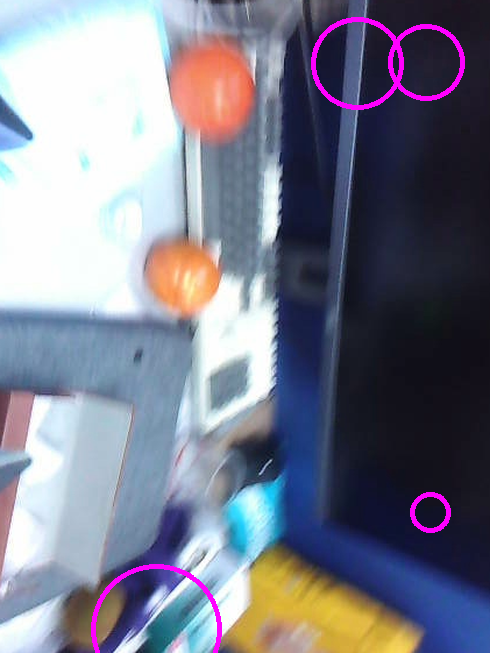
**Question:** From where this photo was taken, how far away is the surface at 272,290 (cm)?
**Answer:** Close to 69.2 centimeters.

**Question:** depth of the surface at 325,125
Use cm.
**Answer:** Close to 63.8 centimeters.

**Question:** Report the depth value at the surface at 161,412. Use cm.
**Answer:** The depth is 57.0 centimeters.

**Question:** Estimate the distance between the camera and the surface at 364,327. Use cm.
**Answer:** Looks like 55.5 centimeters.

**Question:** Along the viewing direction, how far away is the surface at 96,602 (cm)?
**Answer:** Estimated at 54.6 centimeters.

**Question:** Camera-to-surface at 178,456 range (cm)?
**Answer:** The camera is 63.7 centimeters from the surface at 178,456.

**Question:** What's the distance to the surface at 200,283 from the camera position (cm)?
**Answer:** That's 52.6 centimeters.

